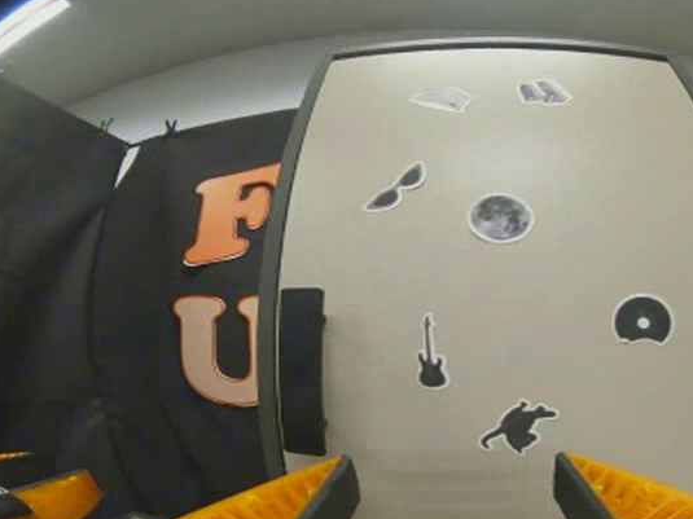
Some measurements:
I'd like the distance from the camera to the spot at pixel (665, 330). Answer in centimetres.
19.8cm

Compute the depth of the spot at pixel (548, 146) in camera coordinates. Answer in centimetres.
27.1cm

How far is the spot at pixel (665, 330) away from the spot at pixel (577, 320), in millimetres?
62mm

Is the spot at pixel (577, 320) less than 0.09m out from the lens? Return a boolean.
False

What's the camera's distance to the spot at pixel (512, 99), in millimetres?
298mm

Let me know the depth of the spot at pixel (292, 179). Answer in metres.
0.328m

